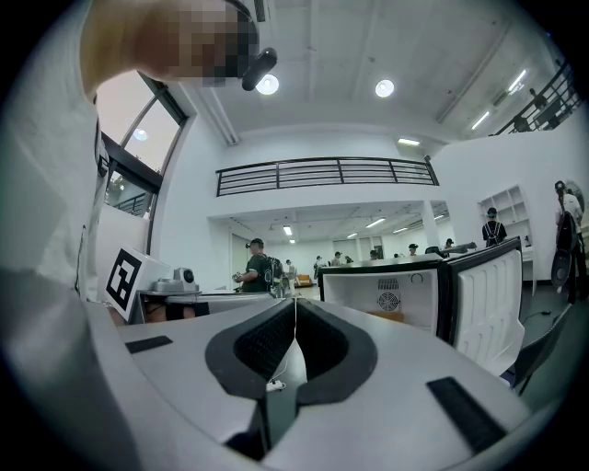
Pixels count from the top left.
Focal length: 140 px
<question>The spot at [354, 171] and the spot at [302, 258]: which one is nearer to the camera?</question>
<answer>spot at [354, 171]</answer>
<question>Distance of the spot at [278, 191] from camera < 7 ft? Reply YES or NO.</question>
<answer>NO.</answer>
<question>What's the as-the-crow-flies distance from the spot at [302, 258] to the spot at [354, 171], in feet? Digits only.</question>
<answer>12</answer>
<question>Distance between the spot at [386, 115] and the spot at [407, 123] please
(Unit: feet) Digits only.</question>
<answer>3</answer>
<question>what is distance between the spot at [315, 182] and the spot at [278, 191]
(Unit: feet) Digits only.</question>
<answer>3</answer>
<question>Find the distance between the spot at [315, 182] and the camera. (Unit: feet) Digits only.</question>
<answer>10</answer>
